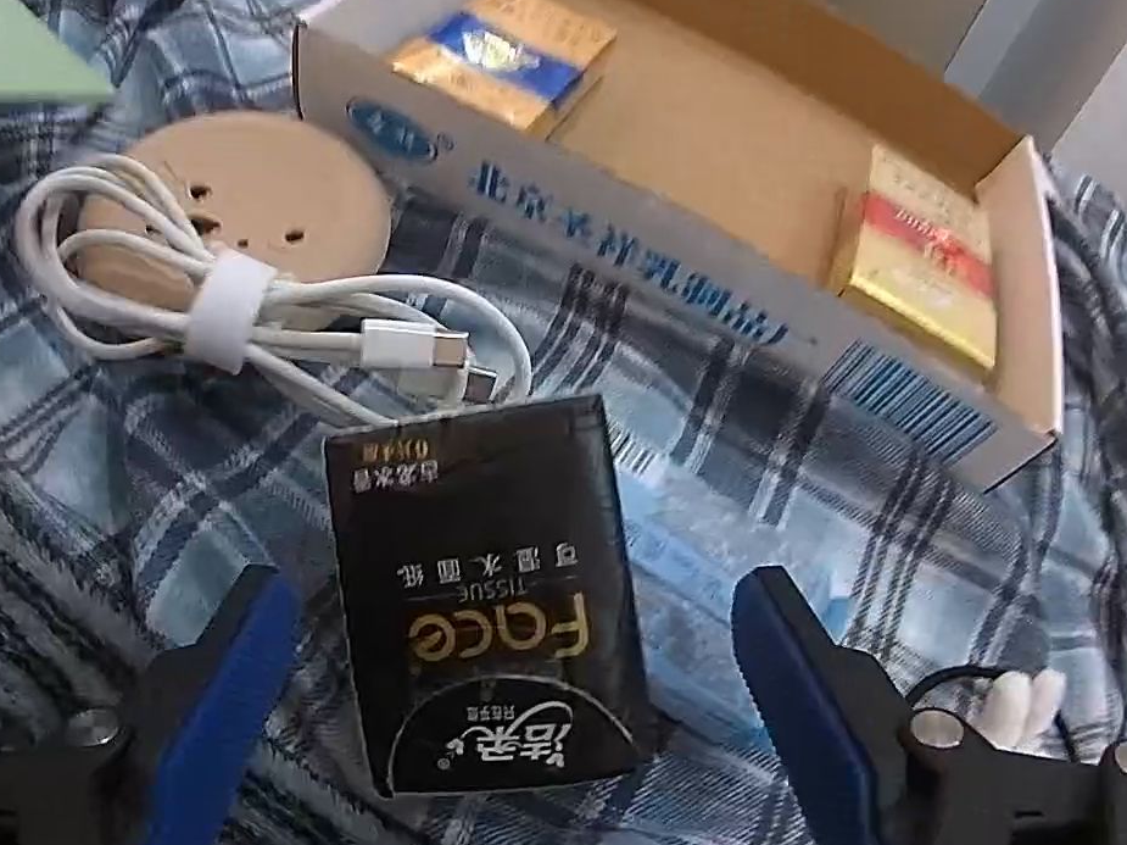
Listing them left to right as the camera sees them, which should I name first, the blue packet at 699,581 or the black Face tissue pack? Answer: the black Face tissue pack
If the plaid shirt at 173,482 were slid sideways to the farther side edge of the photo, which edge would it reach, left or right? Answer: right
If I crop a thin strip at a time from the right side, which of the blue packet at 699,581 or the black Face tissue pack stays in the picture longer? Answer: the black Face tissue pack
